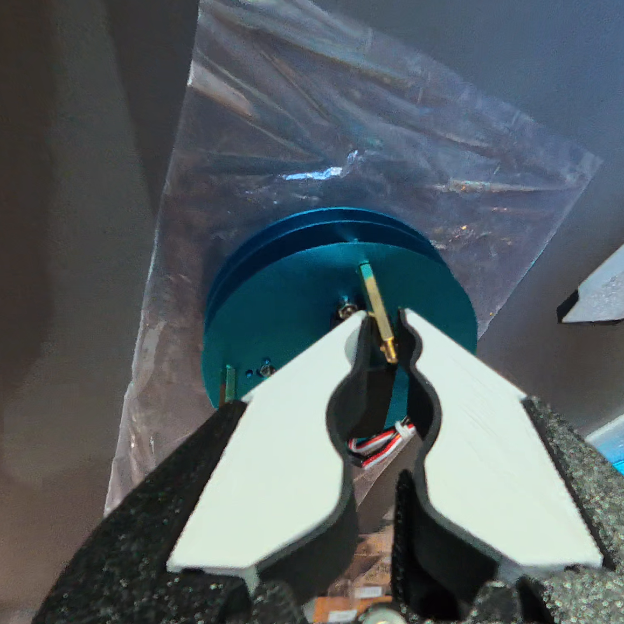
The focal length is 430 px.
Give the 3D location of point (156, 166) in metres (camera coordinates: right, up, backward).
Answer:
(-0.053, 0.052, -0.180)

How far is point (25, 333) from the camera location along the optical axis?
21.3cm

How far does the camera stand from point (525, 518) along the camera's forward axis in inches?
2.40

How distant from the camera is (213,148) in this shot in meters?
0.178

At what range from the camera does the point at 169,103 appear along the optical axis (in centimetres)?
16.8

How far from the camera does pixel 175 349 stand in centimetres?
22.7

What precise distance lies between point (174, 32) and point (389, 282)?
0.105 meters

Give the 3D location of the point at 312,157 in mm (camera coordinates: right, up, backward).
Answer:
(3, 60, -182)

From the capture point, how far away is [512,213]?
0.203 m

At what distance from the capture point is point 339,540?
0.226 feet

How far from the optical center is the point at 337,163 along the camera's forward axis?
184 mm

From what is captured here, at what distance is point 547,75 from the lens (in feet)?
0.560

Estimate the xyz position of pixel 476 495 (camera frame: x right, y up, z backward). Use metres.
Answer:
(0.028, -0.031, -0.066)
